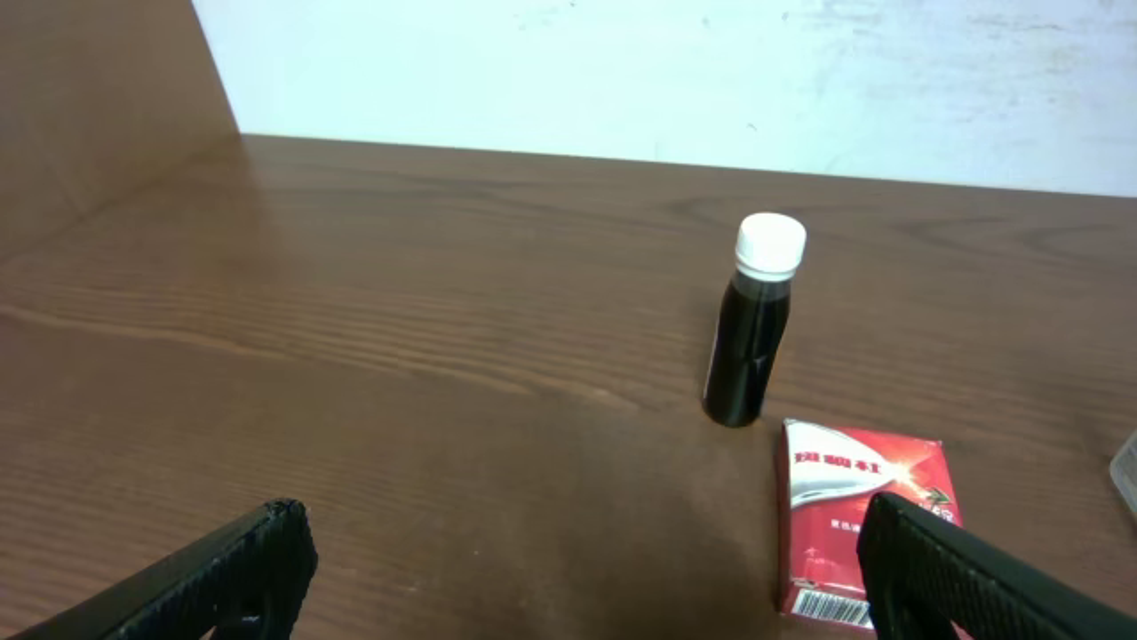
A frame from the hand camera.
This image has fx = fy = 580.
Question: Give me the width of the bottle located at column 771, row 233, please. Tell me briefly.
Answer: Somewhere near 3.1 cm.

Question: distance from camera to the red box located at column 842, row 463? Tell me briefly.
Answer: Depth: 25.7 cm.

